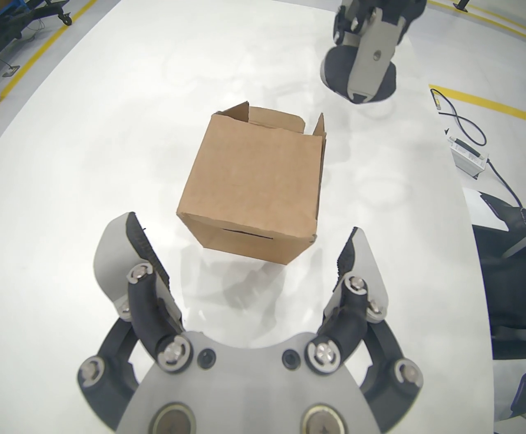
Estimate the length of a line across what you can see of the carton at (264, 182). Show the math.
Actual span ≈ 8.1 cm
Edges: (190, 170), (320, 192)
Apparent span = sqrt((320 - 190)^2 + (192 - 170)^2) = 132 px
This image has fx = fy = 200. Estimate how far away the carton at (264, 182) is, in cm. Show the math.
Depth = focal length * actual span / apparent span = 200 * 8.1 / 132 = 12.3 cm
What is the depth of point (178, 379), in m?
0.052
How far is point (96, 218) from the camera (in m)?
0.190
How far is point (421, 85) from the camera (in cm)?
29.6
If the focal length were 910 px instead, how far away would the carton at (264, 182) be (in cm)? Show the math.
Depth = focal length * actual span / apparent span = 910 * 8.1 / 132 = 55.8 cm
